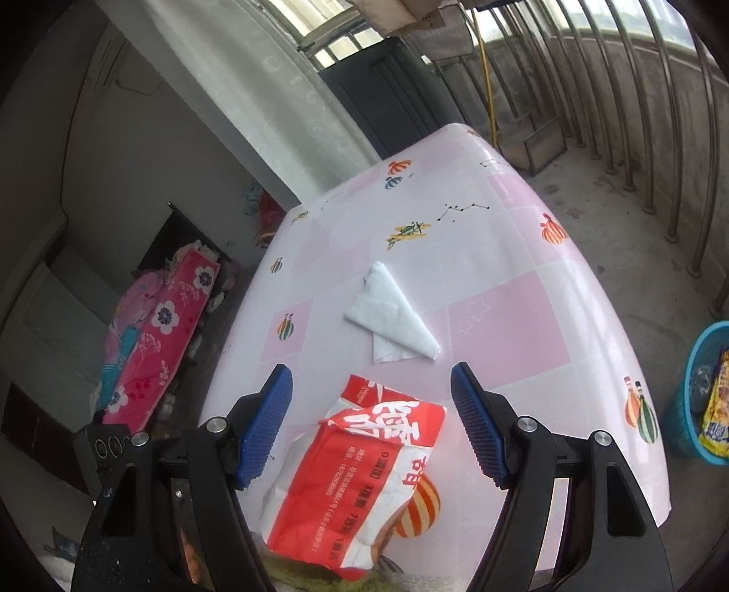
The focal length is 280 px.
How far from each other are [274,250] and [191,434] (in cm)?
63.9

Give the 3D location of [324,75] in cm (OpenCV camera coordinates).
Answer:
(-16.6, -79.5, 75.1)

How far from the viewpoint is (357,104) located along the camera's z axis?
833 millimetres

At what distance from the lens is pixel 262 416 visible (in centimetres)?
8.0

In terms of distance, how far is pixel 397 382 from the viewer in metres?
0.243

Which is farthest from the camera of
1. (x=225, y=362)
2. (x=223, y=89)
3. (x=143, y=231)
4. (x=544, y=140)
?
(x=143, y=231)

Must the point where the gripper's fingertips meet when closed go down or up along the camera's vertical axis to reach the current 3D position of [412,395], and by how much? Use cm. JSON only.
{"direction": "down", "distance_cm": 4.3}

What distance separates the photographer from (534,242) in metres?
0.240

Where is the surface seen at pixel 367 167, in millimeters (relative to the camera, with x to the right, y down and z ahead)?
(-15, -484, 952)

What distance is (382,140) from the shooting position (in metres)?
0.936

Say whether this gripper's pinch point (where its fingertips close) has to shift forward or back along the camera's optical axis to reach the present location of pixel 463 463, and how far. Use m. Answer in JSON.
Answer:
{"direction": "forward", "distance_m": 0.035}

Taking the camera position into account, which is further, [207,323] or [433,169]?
[207,323]

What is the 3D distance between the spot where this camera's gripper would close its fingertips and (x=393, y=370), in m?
0.129

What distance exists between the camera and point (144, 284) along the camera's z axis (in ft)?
6.625

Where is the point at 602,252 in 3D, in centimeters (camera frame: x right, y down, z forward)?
(68.1, -14.0, 61.4)

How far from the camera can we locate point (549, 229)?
0.798ft

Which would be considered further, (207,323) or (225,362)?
(207,323)

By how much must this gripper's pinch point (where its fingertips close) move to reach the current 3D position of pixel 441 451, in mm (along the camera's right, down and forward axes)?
(50, 74, 50)

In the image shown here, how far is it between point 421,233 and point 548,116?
1422mm

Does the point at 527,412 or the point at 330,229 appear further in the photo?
the point at 330,229

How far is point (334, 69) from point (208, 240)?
1.963 m

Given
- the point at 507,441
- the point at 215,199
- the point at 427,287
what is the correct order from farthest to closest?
the point at 215,199 > the point at 427,287 > the point at 507,441

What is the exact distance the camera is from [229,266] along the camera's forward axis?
2.342 meters

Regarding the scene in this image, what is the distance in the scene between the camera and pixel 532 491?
0.044m

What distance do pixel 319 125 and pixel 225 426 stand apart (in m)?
0.981

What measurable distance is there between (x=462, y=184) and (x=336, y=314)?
0.846 feet

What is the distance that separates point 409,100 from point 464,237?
0.800 m
